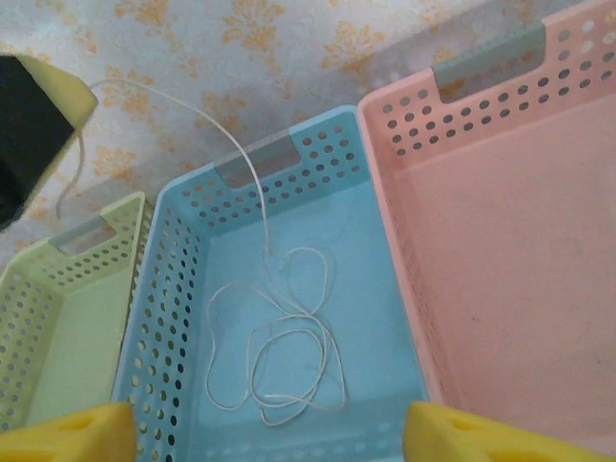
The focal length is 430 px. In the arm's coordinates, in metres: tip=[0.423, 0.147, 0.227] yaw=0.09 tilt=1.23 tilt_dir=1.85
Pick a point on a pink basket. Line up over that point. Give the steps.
Pink basket: pixel (483, 274)
Going straight down, the gripper lands: below the picture
Gap right in the picture ≈ 0.067 m
Gap up in the picture ≈ 0.161 m
Picture right, in the arm's axes = (cos(yaw), sin(yaw)) = (cos(0.09), sin(0.09)) = (0.996, 0.090)
Picture up, in the arm's axes = (-sin(yaw), cos(yaw)) = (-0.090, 0.996)
Move = gap right × picture right + gap up × picture up = 0.067 × (0.996, 0.090) + 0.161 × (-0.090, 0.996) = (0.052, 0.166) m
New position = tip + move = (0.423, 0.147) + (0.052, 0.166) = (0.475, 0.313) m
Length of the move = √(0.052² + 0.166²) = 0.174 m
Lined up already (within 0.02 m)? 0.174 ≥ 0.02, so no
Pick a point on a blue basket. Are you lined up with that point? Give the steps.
Blue basket: pixel (163, 330)
Going straight down, the gripper lands: below the picture
Gap right in the picture ≈ -0.183 m
Gap up in the picture ≈ 0.161 m
Picture right, in the arm's axes = (cos(yaw), sin(yaw)) = (cos(0.09), sin(0.09)) = (0.996, 0.090)
Picture up, in the arm's axes = (-sin(yaw), cos(yaw)) = (-0.090, 0.996)
Move = gap right × picture right + gap up × picture up = -0.183 × (0.996, 0.090) + 0.161 × (-0.090, 0.996) = (-0.197, 0.144) m
New position = tip + move = (0.423, 0.147) + (-0.197, 0.144) = (0.226, 0.291) m
Length of the move = √((-0.197)² + 0.144²) = 0.244 m
Lined up (within 0.02 m)? 0.244 ≥ 0.02, so no
